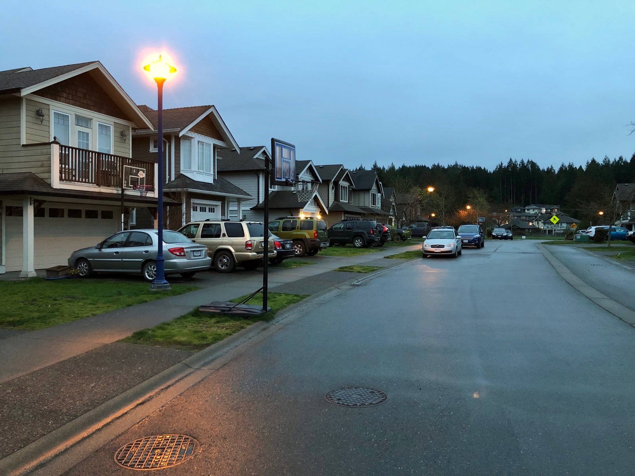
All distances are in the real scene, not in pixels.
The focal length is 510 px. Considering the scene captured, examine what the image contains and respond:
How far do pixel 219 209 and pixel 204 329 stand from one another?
19701mm

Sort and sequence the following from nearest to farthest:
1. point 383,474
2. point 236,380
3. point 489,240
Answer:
point 383,474 → point 236,380 → point 489,240

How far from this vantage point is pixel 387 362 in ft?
21.2

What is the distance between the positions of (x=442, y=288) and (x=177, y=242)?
290 inches

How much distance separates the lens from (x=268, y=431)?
439 centimetres

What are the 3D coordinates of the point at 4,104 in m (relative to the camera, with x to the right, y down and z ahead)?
(-9.77, -4.17, 15.83)

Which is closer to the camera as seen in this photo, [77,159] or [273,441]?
[273,441]

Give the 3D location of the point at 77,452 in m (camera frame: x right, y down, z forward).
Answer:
(-1.95, 1.75, 4.12)

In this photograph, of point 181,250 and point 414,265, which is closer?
point 181,250

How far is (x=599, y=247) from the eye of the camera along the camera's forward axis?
34688 millimetres

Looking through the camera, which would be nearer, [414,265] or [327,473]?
[327,473]

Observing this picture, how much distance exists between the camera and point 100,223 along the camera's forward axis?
19562mm

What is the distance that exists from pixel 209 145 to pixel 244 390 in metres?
22.4

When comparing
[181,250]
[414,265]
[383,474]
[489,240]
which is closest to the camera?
[383,474]

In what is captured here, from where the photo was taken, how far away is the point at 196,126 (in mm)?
25031

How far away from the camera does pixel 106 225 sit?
1989 cm

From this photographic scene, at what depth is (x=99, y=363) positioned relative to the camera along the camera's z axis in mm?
6301

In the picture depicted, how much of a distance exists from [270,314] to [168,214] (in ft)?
48.7

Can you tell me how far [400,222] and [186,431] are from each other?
52.1 metres

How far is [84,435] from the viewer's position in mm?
4422

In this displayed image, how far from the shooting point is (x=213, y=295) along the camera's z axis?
11.7 metres

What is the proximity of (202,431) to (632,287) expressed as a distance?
42.7 ft

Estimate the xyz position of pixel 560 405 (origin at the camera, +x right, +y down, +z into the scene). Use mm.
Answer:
(2341, 1618, 4895)
